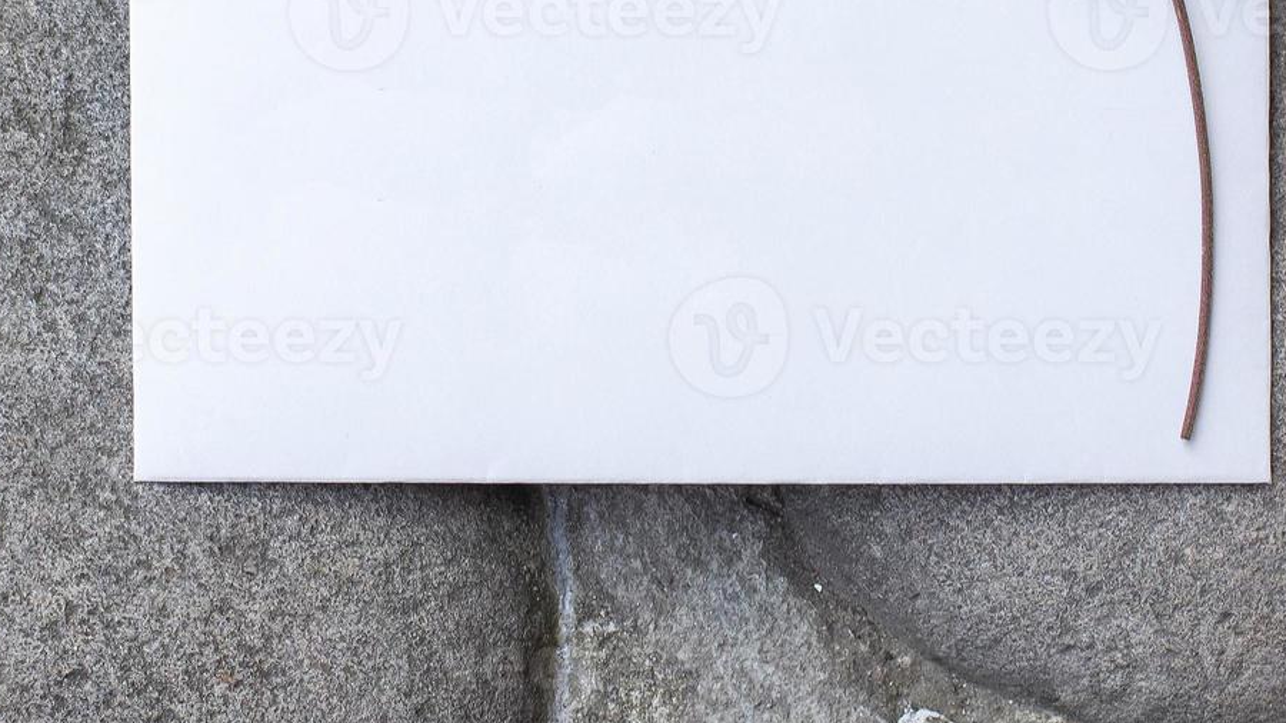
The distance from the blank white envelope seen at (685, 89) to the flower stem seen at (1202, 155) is 7.5 cm.
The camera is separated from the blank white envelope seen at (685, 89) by 29.7 cm.
